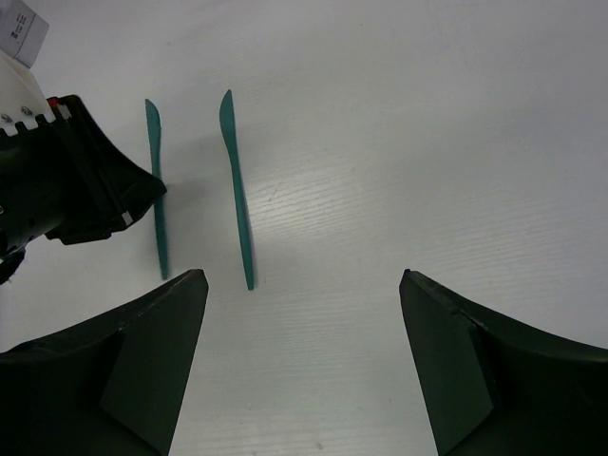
Tell me the distance from the camera to the spot at (x=449, y=201).
A) 22.9 in
B) 7.3 in
C) 15.7 in
D) 10.7 in
D
Pick the farther one: the spot at (x=353, y=241) or the spot at (x=188, y=286).
A) the spot at (x=188, y=286)
B) the spot at (x=353, y=241)
B
How much distance lies between the spot at (x=353, y=241) and the spot at (x=109, y=245), point to point?
A) 43.8 in
B) 4.4 in
C) 20.3 in
D) 9.4 in
D
How far off is the spot at (x=426, y=37) from whoever took this picture?
A) 7.2 in
B) 11.8 in
B
From the camera, how far is the spot at (x=523, y=391)?
A) 2.5 in
B) 1.3 in
A
i need the depth for the spot at (x=109, y=245)
A) 3.0 in
B) 14.3 in
C) 6.5 in
D) 1.3 in
B
Tell me if the spot at (x=148, y=329) is nearer to the camera than 7 in.
A) Yes
B) No
A
